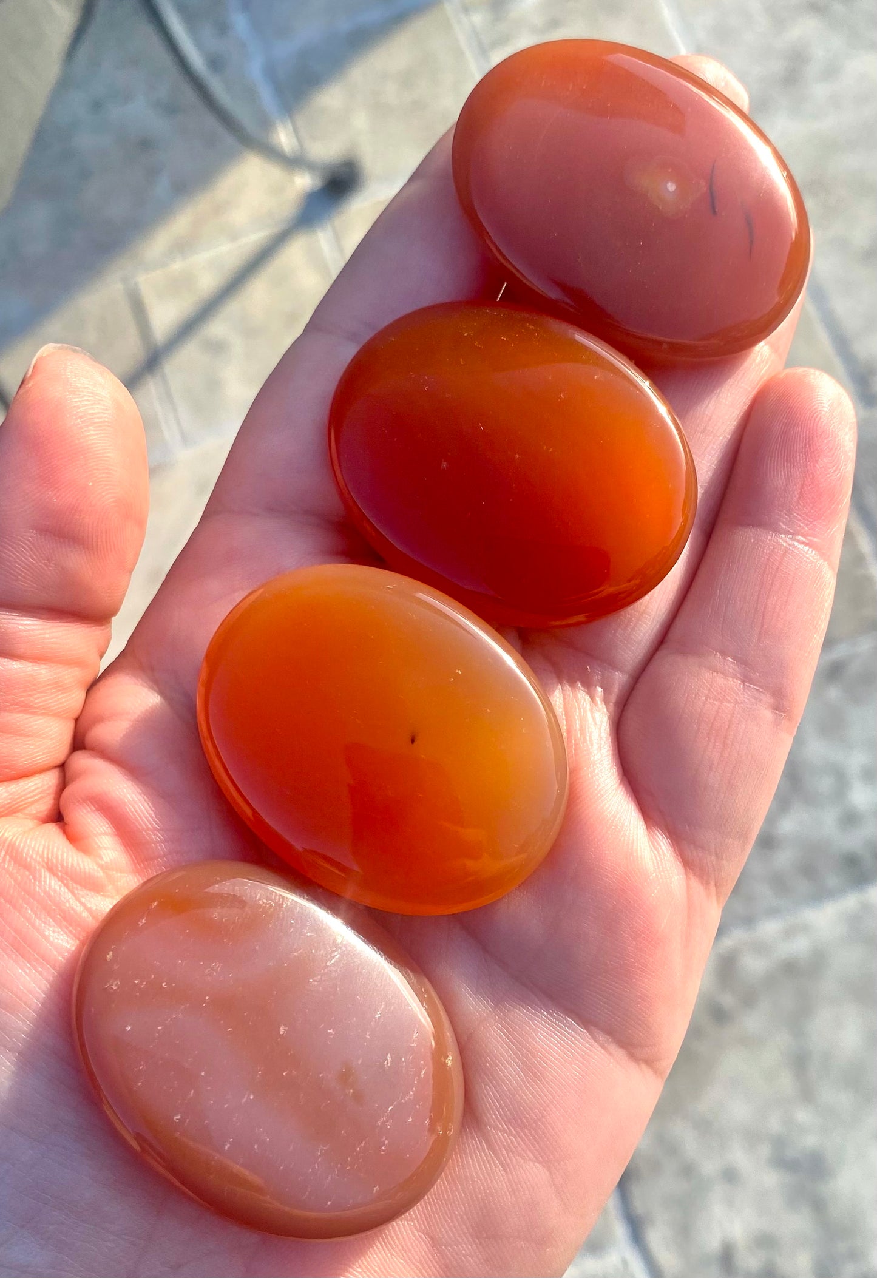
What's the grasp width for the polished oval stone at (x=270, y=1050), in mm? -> Maybe 39 mm.
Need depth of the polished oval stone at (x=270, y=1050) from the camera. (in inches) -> About 8.1 in.
